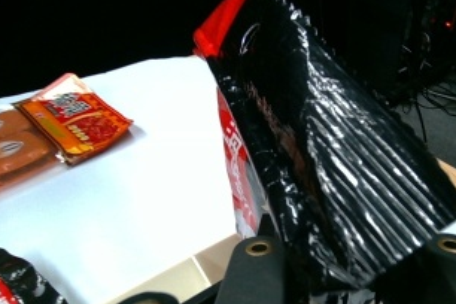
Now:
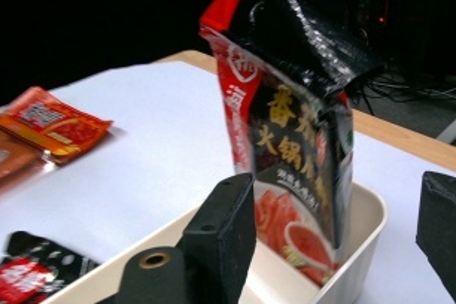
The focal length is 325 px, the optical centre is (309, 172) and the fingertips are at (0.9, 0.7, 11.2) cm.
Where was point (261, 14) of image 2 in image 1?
[253, 44]
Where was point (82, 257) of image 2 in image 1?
[58, 294]
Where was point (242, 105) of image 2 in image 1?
[239, 153]
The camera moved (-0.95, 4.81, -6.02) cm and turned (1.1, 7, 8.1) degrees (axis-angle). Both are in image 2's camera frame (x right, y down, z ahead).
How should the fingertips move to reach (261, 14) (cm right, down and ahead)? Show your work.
Match in image 1: (253, 44)
Lens distortion: small
Corrected for the turn = (253, 44) rotated by (-1.1, -7, -8.1) degrees = (194, 59)
Disparity in x = 194 - 261 = -67 px
Pixels from centre = 194 - 309 = -115 px
Depth = (focal length * move right - pixels from centre * move ahead) / disparity = (325 * (-0.95) - (-115) * (-6.02)) / (-67) = (-308.75 - 692.3) / (-67) = -1001.05 / (-67) = 14.9 cm
Right of the camera = (x - centre x) * depth / focal length = (261 - 309) * 14.9 / 325 = -2.2 cm
Down from the camera = (y - centre y) * depth / focal length = (14 - 172) * 14.9 / 325 = -7.2 cm
Offset = (right, down, depth) - fingertips = (-2.2, -7.2, 14.9) - (0.9, 0.7, 11.2) = (-3.1, -7.9, 3.7) cm
Between the fingers? no
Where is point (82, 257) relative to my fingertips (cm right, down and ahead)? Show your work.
Match in image 1: (58, 294)
Lens distortion: small
Corrected for the turn = (58, 294) rotated by (-1.1, -7, -8.1) degrees = (9, 356)
Disparity in y = 356 - 257 = 99 px
Pixels from centre = 356 - 172 = 184 px
Depth = (focal length * move down - pixels from centre * move ahead) / disparity = (325 * 4.81 - 184 * (-6.02)) / 99 = (1563.25 - (-1107.68)) / 99 = 2670.93 / 99 = 27.0 cm
Right of the camera = (x - centre x) * depth / focal length = (82 - 309) * 27.0 / 325 = -18.9 cm
Down from the camera = (y - centre y) * depth / focal length = (257 - 172) * 27.0 / 325 = 7.1 cm
Offset = (right, down, depth) - fingertips = (-18.9, 7.1, 27.0) - (0.9, 0.7, 11.2) = (-19.8, 6.4, 15.8) cm
Between the fingers? no
